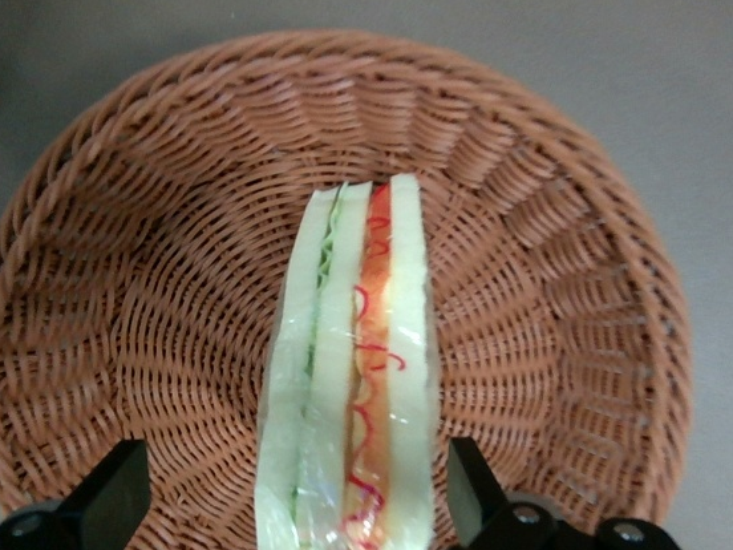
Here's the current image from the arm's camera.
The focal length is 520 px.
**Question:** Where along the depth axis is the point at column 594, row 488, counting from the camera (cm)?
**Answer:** 22.3 cm

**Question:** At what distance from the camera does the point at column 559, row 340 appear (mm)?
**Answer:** 239 mm

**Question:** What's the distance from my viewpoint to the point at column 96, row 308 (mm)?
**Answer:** 241 mm

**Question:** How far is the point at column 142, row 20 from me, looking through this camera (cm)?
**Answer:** 23.8 cm

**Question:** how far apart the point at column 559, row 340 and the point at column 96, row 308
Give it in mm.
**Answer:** 218 mm

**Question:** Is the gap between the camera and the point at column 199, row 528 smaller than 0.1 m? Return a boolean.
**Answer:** false

